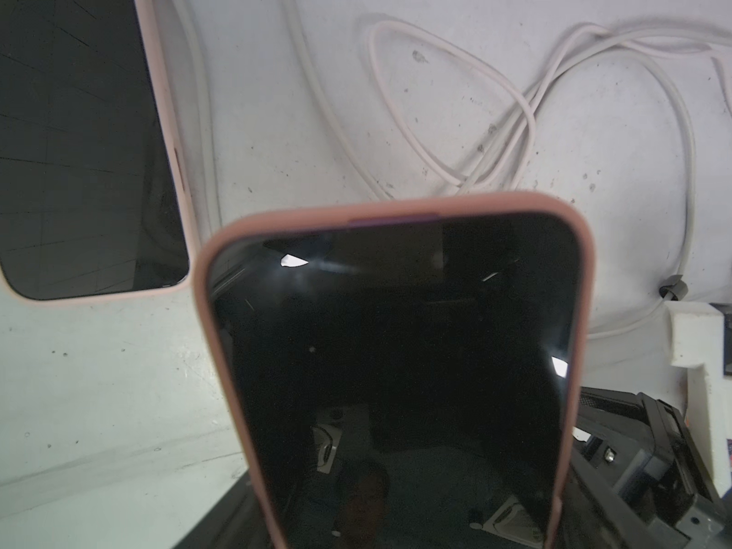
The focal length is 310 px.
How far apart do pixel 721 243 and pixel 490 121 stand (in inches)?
9.97

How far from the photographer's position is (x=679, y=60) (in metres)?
0.193

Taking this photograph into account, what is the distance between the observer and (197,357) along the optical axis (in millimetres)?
183

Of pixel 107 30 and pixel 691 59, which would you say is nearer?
pixel 107 30

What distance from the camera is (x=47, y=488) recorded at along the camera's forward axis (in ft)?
0.605

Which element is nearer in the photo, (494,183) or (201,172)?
(201,172)

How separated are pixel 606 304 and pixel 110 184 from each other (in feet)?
1.053

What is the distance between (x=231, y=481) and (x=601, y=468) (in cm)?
21.8

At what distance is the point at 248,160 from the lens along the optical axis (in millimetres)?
166

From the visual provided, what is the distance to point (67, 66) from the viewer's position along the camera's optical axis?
14.1 cm

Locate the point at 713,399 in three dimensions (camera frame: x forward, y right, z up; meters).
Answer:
(0.134, 0.175, -0.059)

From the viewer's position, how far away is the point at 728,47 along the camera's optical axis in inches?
7.76

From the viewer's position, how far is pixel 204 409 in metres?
0.190

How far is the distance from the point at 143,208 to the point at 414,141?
0.135 meters

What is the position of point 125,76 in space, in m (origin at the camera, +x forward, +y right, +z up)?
(0.144, -0.100, 0.079)

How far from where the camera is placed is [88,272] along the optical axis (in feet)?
0.515

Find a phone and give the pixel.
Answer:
[393, 362]
